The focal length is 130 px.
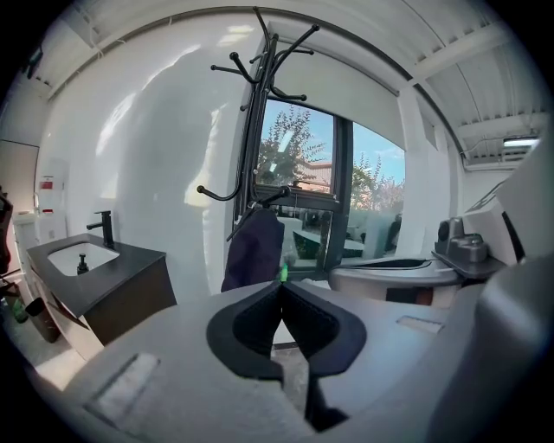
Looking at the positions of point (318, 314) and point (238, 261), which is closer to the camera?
point (318, 314)

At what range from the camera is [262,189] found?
2.730 feet

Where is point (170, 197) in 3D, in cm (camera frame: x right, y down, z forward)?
(-47.9, -10.1, 48.5)

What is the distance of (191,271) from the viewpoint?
543mm

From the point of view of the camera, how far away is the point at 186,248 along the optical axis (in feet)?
1.722

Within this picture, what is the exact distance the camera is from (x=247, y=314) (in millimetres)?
61

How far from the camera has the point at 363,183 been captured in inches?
38.89

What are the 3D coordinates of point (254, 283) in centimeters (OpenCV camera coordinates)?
(-4.4, 11.7, 22.6)

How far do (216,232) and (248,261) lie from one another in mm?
385

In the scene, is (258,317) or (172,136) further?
(172,136)

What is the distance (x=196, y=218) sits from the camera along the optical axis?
518mm

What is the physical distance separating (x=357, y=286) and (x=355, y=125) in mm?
1268

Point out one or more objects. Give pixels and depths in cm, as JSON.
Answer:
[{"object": "bag", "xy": [254, 252], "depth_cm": 21.9}]

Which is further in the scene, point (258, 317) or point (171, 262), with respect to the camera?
point (171, 262)

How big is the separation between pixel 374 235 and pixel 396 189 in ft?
1.782

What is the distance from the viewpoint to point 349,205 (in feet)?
2.972

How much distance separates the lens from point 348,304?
0.200ft

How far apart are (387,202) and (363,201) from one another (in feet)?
1.152
